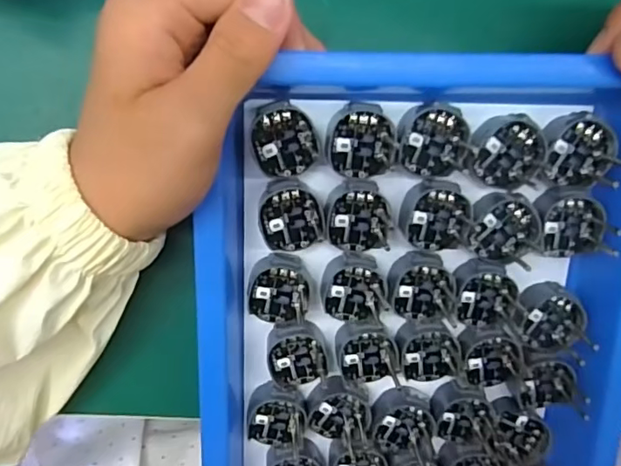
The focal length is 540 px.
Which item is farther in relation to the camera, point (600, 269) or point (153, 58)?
point (600, 269)

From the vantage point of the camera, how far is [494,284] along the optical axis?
226 millimetres

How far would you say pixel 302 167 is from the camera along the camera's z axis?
0.205 metres

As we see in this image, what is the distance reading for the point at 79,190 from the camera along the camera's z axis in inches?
6.73

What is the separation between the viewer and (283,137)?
200 mm

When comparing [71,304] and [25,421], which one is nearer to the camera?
[71,304]

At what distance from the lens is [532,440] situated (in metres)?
0.250

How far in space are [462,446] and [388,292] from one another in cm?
8.4

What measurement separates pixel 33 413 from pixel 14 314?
0.218 ft

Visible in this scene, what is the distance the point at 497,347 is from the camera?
0.235 metres

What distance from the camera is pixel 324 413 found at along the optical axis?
0.777 feet

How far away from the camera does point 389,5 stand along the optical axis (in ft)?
0.768

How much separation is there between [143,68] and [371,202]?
9.9cm

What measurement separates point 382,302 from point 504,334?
0.056 meters

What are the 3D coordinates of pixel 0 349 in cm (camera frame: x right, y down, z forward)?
(-10.2, 3.8, 17.5)

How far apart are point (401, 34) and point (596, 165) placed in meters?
0.097

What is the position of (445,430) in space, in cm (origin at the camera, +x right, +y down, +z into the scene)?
(6.0, 8.8, 24.4)

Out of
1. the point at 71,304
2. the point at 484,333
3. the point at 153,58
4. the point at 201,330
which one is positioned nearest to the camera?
the point at 153,58

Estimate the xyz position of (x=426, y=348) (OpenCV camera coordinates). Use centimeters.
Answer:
(4.9, 4.9, 23.2)

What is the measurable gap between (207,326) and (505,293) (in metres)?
0.122

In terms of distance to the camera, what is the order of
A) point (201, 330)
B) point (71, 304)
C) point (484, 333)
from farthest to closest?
point (484, 333)
point (201, 330)
point (71, 304)

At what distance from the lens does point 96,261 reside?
0.586 feet

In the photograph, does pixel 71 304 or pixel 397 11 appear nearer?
pixel 71 304
